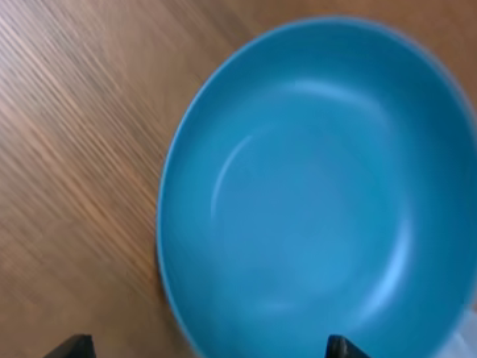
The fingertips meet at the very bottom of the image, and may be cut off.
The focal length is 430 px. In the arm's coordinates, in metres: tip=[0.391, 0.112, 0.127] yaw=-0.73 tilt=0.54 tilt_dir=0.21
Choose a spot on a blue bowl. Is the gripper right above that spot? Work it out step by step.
Blue bowl: at (326, 203)
Where the gripper would land: (121, 261)
Error right in the picture ~ 0.124 m
Error up in the picture ~ 0.031 m
Picture right, in the arm's axes = (cos(yaw), sin(yaw)) = (cos(-0.73), sin(-0.73)) = (0.745, -0.667)
Picture up, in the arm's axes = (-sin(yaw), cos(yaw)) = (0.667, 0.745)
Move = error right * picture right + error up * picture up = 0.124 * (0.745, -0.667) + 0.031 * (0.667, 0.745) = (0.113, -0.060) m
New position = tip + move = (0.391, 0.112) + (0.113, -0.060) = (0.504, 0.052) m
Distance to move = sqrt(0.113**2 + (-0.060)**2) = 0.128 m
Lined up (within 0.02 m)? 0.128 >= 0.02, so no
